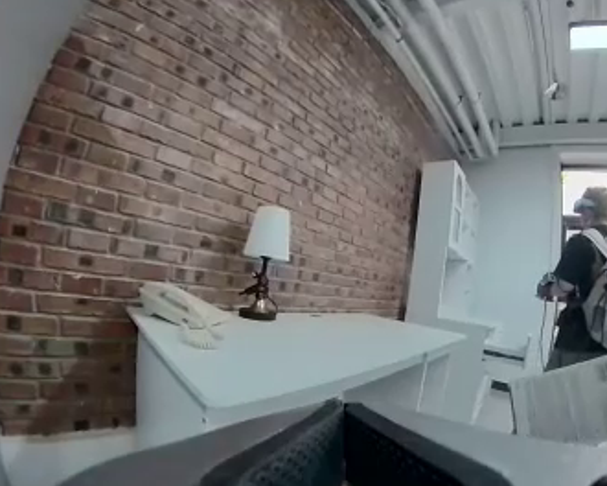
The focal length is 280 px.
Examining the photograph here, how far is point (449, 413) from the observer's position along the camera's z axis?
1.37m

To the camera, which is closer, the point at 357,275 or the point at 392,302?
the point at 357,275

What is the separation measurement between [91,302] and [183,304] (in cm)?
29.2

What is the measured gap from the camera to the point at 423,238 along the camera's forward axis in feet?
6.04

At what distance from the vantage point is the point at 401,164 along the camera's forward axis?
72.27 inches

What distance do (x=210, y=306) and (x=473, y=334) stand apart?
151.2 centimetres

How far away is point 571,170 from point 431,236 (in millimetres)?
2273

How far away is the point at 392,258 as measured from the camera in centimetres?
178.2

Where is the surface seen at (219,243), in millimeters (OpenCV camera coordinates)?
(-286, 1, 940)

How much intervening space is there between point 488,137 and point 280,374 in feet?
9.24

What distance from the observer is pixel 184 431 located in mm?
393

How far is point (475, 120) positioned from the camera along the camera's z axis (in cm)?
229.2

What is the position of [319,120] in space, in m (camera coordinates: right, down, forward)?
(0.065, -0.573, 1.255)

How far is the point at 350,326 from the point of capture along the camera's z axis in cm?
100.7

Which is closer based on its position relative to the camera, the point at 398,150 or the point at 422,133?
the point at 398,150

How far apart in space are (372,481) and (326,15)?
5.723 feet

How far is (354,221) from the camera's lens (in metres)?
1.47

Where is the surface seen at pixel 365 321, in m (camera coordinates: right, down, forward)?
(0.281, 0.360, 1.217)

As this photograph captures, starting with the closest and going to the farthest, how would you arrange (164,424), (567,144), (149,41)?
(164,424)
(149,41)
(567,144)

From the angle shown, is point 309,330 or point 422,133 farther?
point 422,133

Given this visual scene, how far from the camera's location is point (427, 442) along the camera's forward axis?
0.06m

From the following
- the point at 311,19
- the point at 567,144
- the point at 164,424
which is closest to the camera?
the point at 164,424

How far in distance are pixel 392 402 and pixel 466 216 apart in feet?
5.75
